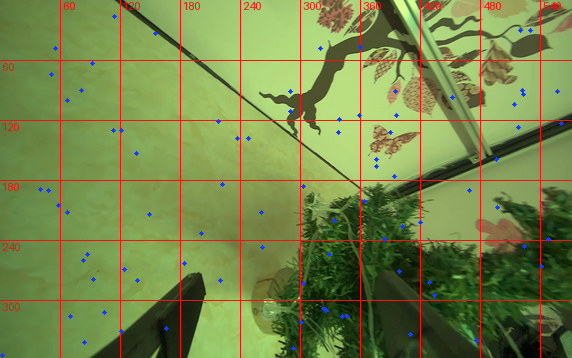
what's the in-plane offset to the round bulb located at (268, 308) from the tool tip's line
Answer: Left by 1.9 centimeters and down by 10.7 centimeters.
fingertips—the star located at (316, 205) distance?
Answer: Approx. 16.9 centimeters.
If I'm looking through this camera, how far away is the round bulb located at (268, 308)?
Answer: Approx. 19.1 centimeters.
